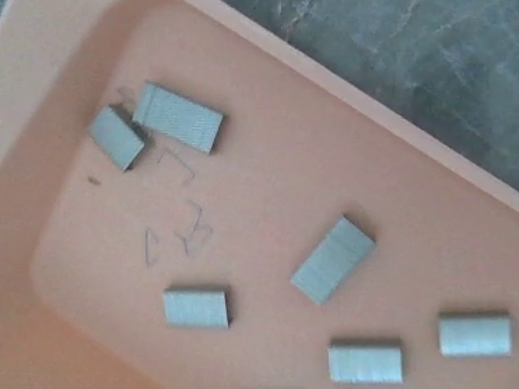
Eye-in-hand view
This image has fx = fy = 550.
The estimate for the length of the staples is 2.3 centimetres.
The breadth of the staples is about 1.3 centimetres.
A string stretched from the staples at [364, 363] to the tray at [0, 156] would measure 12.4 centimetres.
